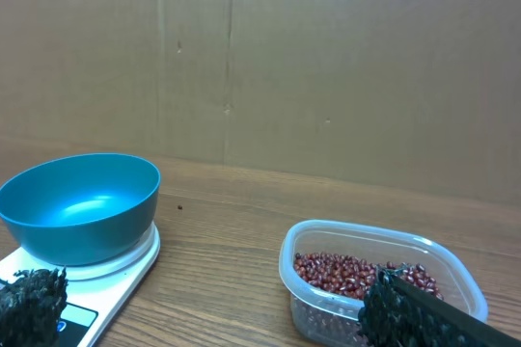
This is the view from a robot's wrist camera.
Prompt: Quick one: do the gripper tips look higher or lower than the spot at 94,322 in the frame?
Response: higher

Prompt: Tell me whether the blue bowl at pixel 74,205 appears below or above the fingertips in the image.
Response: above

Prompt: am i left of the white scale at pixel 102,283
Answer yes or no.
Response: no

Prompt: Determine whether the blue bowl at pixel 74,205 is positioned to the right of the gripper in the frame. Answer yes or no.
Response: no

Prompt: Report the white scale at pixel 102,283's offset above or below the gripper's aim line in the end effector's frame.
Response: down by 160 millimeters

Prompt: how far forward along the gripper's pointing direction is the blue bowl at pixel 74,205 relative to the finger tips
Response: roughly 271 millimeters

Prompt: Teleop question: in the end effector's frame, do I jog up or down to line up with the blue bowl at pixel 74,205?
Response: down

